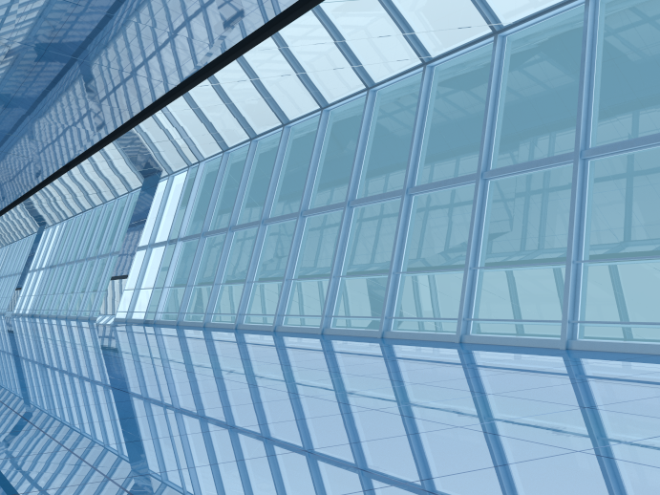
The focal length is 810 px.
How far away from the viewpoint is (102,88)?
12.0 meters

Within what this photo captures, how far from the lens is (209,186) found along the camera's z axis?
42724 millimetres

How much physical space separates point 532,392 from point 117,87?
7.73m

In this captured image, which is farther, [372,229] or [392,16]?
[372,229]

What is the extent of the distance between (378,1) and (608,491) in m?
6.02

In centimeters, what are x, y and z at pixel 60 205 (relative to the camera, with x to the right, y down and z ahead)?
(-995, -153, 3087)

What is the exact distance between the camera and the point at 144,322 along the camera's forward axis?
24469 mm

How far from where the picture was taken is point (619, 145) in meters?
9.83

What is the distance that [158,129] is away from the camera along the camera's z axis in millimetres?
15242

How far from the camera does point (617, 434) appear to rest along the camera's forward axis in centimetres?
479

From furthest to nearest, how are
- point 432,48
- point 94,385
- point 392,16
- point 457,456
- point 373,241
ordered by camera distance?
point 373,241, point 432,48, point 392,16, point 94,385, point 457,456

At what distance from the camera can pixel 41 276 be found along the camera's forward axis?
136ft

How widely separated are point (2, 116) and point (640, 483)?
13.3 meters

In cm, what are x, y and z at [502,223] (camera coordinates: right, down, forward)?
(963, -139, 4681)

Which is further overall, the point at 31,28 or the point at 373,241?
the point at 373,241

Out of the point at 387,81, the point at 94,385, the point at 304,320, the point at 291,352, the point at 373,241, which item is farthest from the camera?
the point at 373,241

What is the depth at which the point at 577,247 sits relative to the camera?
33.6 ft

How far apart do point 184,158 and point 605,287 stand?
34710 millimetres

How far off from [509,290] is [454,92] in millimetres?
11166

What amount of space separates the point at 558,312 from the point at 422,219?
10695 mm

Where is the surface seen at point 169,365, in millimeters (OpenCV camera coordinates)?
(-1889, 1303, 10398)

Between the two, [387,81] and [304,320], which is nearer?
[387,81]

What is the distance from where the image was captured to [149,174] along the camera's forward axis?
2531 cm
